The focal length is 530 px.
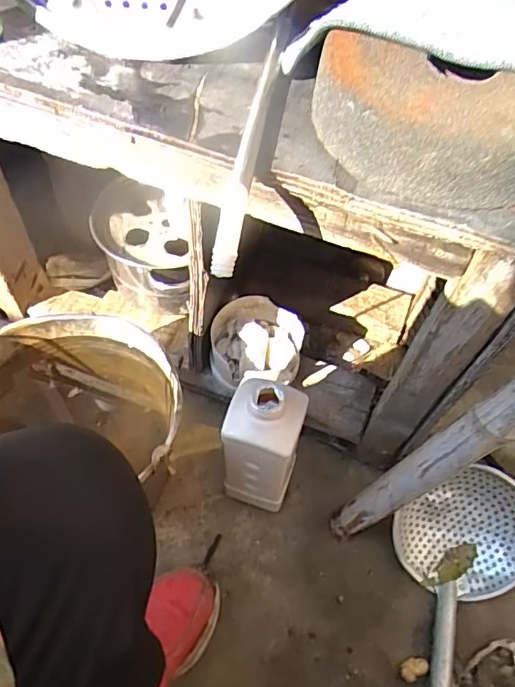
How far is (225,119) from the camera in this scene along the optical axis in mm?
441

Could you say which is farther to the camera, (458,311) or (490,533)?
(490,533)

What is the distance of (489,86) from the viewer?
1.332 feet

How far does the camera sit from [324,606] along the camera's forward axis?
646 millimetres

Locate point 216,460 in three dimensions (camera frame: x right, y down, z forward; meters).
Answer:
(-0.057, 0.163, 0.745)

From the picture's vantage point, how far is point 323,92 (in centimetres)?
41.0

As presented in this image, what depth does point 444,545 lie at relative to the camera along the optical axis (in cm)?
68.4

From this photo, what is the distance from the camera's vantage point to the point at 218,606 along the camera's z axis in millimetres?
628

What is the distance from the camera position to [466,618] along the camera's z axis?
0.644 m

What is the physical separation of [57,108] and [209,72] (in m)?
0.134

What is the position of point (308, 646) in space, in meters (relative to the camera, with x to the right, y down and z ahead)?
(0.059, 0.354, 0.623)

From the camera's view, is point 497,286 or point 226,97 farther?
point 226,97

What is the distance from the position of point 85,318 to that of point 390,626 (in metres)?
0.514

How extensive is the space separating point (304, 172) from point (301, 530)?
47.0 centimetres

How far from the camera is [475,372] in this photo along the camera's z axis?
0.503 meters

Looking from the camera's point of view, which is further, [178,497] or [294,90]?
[178,497]

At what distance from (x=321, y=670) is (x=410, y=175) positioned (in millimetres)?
546

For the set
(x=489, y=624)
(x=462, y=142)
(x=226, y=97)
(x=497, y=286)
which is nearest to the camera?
(x=462, y=142)

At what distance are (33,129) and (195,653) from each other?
57.3 cm

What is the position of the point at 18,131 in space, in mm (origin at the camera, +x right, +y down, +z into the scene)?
(-219, -194, 489)

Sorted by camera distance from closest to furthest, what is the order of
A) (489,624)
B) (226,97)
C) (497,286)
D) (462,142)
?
(462,142)
(497,286)
(226,97)
(489,624)

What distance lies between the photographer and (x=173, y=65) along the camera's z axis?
479 mm

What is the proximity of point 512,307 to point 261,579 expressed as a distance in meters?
0.446
